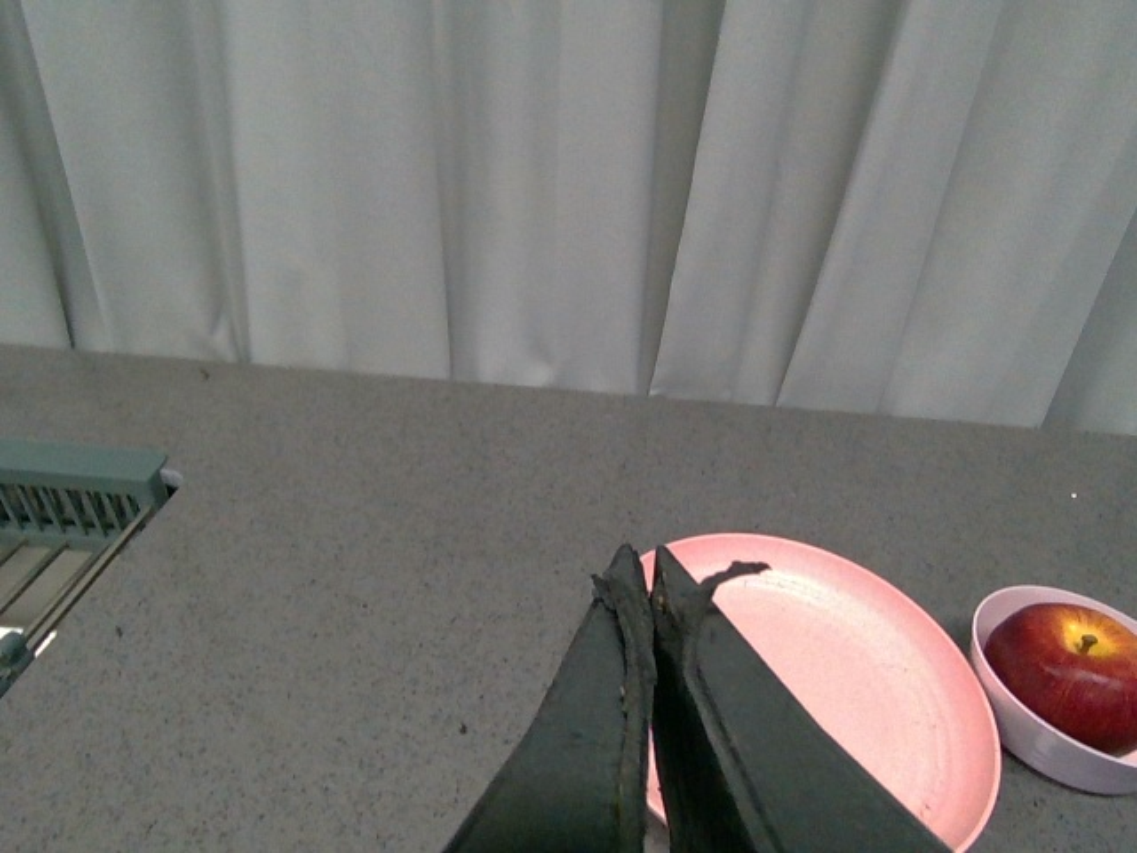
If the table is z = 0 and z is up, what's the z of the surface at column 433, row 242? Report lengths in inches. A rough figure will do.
6 inches
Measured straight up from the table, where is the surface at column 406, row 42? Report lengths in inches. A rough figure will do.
12 inches
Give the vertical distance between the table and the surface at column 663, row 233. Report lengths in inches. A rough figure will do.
6 inches
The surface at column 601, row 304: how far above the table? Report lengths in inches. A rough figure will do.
4 inches
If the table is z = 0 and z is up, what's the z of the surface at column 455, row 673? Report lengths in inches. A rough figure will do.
0 inches
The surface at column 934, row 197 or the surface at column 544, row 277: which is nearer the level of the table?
The surface at column 544, row 277
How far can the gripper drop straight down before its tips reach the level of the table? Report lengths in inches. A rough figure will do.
11 inches
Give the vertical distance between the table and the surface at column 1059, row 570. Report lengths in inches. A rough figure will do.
0 inches
